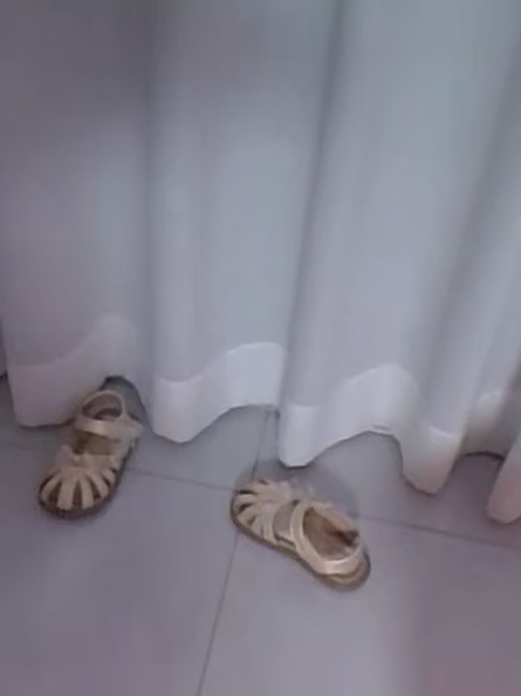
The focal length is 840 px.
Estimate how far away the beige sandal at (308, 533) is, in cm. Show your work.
Endpoints: (236, 487), (369, 569)
Physical size ~ 15.8 cm
Size in pixels = sqrt((369 - 236)**2 + (569 - 487)**2) = 156 px
Distance = focal length * physical size / size in pixels = 840 * 15.8 / 156 = 85.1 cm
